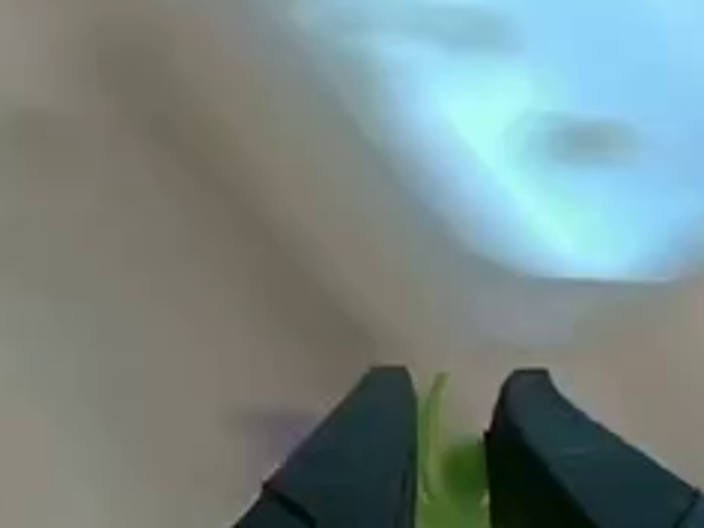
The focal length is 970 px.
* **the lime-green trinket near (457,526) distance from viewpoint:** 9.6 in
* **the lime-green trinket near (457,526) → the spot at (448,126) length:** 4.4 in
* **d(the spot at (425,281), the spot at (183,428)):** 3.0 in
